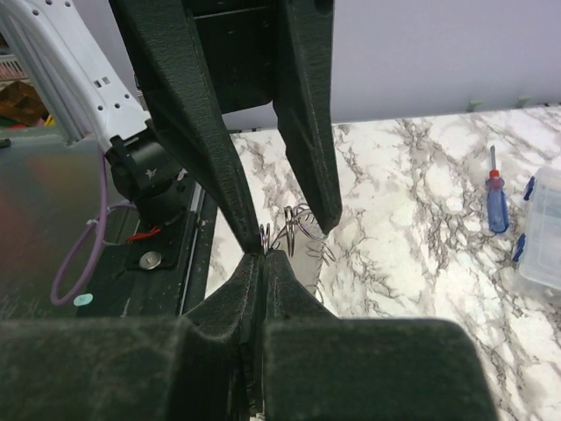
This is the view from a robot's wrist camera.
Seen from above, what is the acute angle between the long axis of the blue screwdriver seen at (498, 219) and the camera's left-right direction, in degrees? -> 71
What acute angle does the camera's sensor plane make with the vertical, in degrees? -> 44
